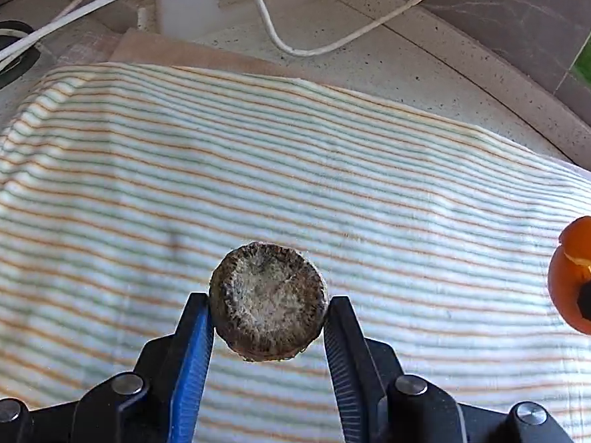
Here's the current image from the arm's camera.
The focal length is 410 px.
**Question:** To grasp the small brown round stub, what opening width is needed? Give it in cm.
**Answer:** The small brown round stub is roughly 3.3 centimeters across.

**Question:** Measure how far the striped cloth seen at <106, 205> and the small brown round stub seen at <265, 295> are from each other. Give it in cm.
**Answer:** Measured point to point, the striped cloth seen at <106, 205> and the small brown round stub seen at <265, 295> are 16.2 centimeters apart.

**Question:** The small brown round stub is how far from the camera? Give it in cm.
**Answer:** The distance between the lens and the small brown round stub is 11.3 centimeters.

